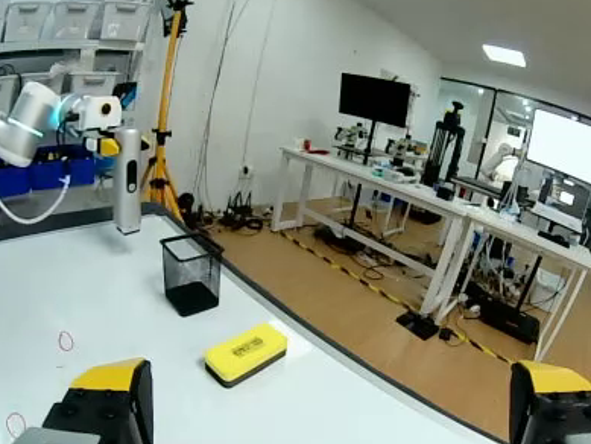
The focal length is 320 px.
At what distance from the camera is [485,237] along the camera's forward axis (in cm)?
204.9

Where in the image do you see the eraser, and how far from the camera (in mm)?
[245,352], 367 mm

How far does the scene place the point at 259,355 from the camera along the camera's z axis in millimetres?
368

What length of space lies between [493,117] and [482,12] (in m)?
2.622

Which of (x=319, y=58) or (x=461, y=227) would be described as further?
(x=319, y=58)

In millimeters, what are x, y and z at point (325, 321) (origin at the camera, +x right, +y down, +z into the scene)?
(165, 562, 1745)

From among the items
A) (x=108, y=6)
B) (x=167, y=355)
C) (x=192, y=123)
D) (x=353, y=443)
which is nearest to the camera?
(x=353, y=443)

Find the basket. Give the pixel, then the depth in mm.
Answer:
(190, 274), 437 mm

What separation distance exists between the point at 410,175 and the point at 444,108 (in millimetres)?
3971

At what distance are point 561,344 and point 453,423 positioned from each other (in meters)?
2.243

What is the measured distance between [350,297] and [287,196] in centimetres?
172.7

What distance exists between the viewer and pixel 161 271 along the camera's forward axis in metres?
0.552

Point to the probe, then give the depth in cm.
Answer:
[128,198], 50.4 cm

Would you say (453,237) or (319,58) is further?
(319,58)

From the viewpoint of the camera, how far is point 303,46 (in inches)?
117.40

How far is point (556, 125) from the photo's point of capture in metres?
1.414

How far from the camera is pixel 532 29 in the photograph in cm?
230.7

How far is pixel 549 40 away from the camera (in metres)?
2.330

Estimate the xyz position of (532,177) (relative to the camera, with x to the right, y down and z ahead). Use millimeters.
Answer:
(2182, -435, 2361)

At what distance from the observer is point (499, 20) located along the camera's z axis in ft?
8.145
